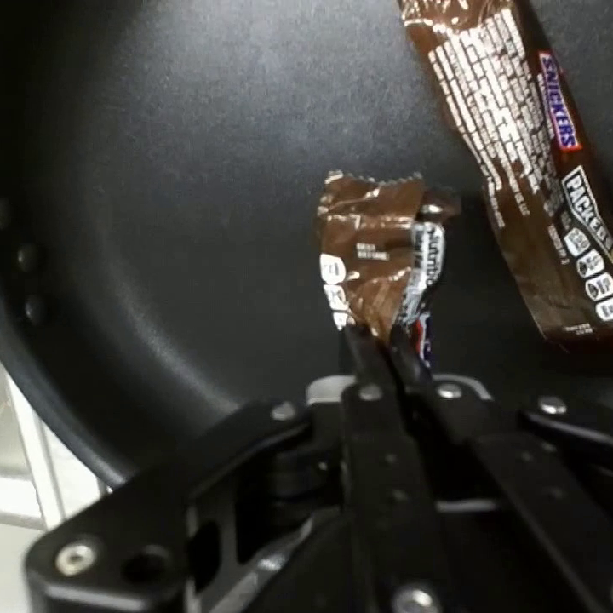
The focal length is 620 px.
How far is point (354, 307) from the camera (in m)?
0.160
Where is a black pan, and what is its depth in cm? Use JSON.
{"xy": [148, 122], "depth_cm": 23.8}
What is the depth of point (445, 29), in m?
0.182
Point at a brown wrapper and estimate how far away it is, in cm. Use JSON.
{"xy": [478, 37], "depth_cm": 17.8}
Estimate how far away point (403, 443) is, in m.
0.101
